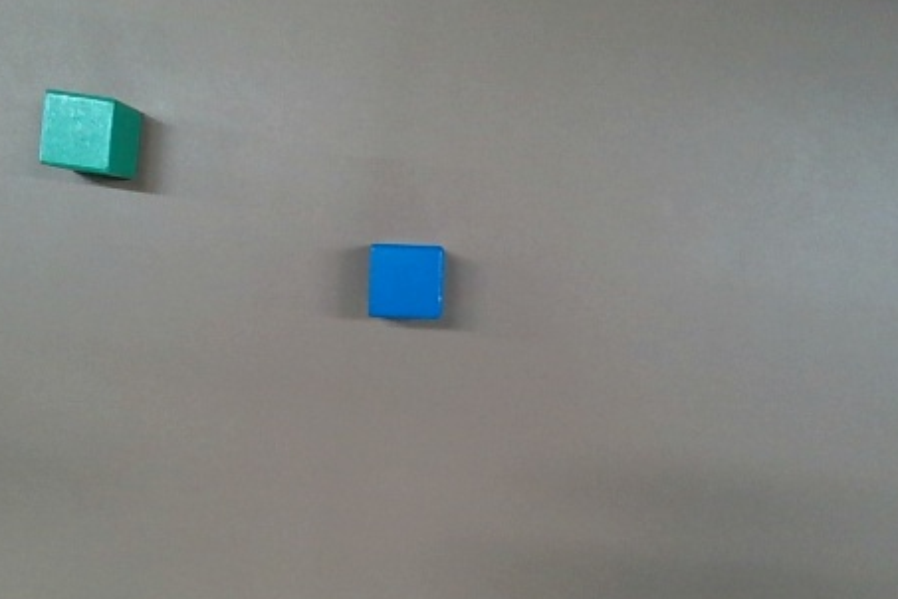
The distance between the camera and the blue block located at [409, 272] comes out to 52.7 centimetres.
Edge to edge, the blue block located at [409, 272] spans 5.0 centimetres.
